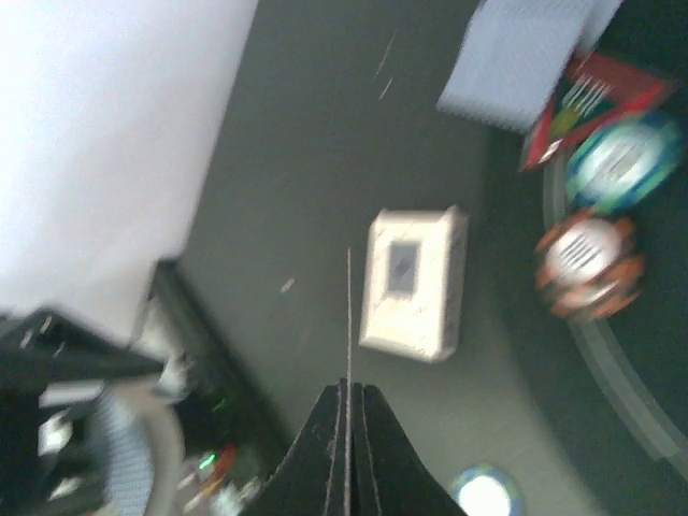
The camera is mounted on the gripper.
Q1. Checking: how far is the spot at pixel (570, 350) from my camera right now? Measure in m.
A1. 0.224 metres.

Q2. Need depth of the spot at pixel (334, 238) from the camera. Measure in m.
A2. 0.369 metres.

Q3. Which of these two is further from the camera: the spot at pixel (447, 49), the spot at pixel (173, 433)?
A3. The spot at pixel (447, 49).

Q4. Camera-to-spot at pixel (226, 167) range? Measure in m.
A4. 0.528 metres.

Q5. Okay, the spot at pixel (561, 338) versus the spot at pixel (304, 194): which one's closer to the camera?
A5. The spot at pixel (561, 338).

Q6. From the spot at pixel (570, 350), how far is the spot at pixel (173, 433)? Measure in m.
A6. 0.204 metres.

